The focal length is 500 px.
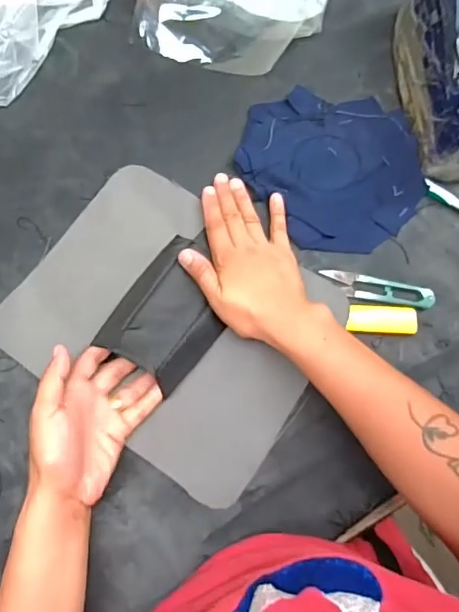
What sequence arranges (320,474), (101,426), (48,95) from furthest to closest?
(48,95)
(320,474)
(101,426)

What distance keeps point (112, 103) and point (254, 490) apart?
15.67 inches

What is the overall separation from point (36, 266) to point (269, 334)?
222 millimetres

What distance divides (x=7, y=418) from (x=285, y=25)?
1.591ft

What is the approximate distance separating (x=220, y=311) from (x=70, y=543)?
0.208 m

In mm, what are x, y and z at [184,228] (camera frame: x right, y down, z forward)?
(-45, -76, 471)

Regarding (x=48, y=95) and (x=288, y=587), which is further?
(x=48, y=95)

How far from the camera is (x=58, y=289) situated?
17.26 inches

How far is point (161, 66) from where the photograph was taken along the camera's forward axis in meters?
0.513

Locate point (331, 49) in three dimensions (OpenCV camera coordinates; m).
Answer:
(0.111, -0.283, 0.541)

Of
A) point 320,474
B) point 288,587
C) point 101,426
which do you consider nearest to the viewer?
point 288,587

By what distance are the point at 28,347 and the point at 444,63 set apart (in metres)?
0.457

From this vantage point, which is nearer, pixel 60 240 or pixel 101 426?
pixel 101 426

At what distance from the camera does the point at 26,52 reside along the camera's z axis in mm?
490

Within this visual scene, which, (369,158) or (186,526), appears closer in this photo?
(186,526)

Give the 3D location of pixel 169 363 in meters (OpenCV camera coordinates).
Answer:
(-0.052, 0.047, 0.413)

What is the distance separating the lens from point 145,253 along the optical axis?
1.508ft

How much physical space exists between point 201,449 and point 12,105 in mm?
387

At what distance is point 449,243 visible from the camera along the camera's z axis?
501 mm

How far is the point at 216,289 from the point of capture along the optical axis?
0.429 meters

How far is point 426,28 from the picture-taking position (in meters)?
0.481

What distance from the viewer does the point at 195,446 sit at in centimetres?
43.4

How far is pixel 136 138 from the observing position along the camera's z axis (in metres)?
0.494
